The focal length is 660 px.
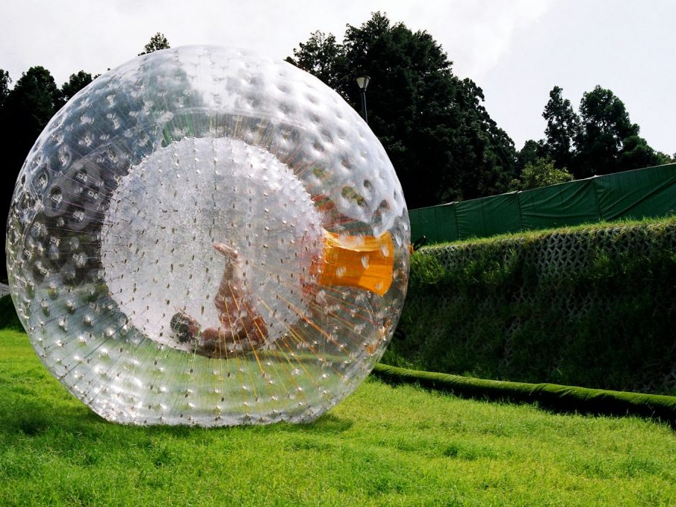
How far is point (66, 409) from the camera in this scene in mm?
5571

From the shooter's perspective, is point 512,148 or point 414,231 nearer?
point 414,231

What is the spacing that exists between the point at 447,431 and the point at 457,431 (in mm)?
100

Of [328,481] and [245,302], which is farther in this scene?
[245,302]

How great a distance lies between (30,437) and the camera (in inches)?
173

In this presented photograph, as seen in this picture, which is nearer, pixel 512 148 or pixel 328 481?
pixel 328 481

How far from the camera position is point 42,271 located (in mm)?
4613

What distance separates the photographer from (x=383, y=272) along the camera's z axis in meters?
5.15

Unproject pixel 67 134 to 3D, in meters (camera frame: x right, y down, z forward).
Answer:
(-1.97, -0.86, 4.78)

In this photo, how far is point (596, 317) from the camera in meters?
8.78

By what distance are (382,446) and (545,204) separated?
30.9 ft

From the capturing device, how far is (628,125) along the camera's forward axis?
4852 cm

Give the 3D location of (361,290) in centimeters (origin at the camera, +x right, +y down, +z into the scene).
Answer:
(17, 28, 500)

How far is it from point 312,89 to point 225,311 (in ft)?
6.22

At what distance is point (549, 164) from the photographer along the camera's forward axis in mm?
36244

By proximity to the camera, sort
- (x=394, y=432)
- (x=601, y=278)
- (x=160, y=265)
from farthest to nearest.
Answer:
(x=601, y=278)
(x=394, y=432)
(x=160, y=265)

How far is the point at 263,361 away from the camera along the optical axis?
4.65 metres

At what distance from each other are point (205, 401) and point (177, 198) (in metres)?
1.42

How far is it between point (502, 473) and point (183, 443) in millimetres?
2008

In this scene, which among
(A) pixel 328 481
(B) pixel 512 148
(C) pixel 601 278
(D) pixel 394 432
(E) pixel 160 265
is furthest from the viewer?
(B) pixel 512 148

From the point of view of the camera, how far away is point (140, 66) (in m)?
5.01

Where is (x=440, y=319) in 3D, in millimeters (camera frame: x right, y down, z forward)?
(1733, 1114, 11231)

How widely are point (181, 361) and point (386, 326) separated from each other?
5.51 ft
